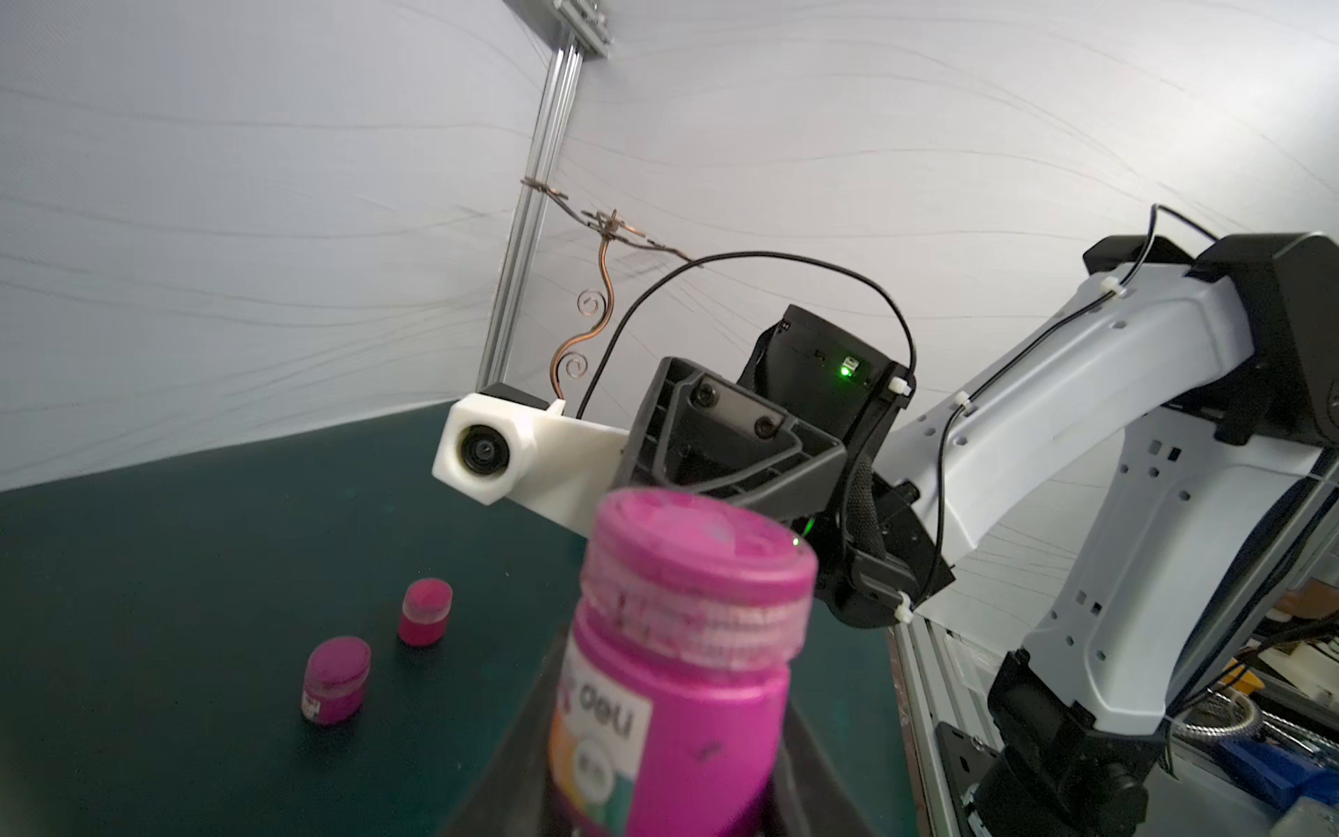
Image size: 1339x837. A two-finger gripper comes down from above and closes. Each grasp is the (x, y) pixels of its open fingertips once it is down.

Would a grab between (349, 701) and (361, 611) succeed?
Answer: No

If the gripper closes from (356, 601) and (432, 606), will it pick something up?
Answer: No

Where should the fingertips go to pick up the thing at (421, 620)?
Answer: [[384, 621], [460, 626]]

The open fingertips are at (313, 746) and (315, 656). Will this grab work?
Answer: Yes

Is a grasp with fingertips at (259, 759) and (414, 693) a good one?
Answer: No

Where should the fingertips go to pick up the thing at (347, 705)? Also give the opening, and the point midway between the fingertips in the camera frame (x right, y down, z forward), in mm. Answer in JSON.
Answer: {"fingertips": [[280, 699], [384, 688]], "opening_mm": 54, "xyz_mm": [-205, 170, 294]}

